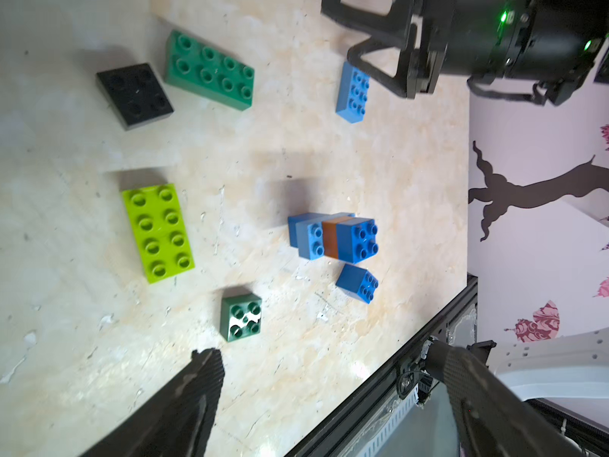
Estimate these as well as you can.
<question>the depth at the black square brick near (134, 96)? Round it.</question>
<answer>18 centimetres</answer>
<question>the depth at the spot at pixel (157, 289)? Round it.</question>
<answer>22 centimetres</answer>
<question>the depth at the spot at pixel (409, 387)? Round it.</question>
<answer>45 centimetres</answer>
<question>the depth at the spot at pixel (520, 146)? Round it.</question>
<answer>56 centimetres</answer>
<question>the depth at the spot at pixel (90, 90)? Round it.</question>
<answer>18 centimetres</answer>
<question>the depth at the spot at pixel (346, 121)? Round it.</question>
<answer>33 centimetres</answer>
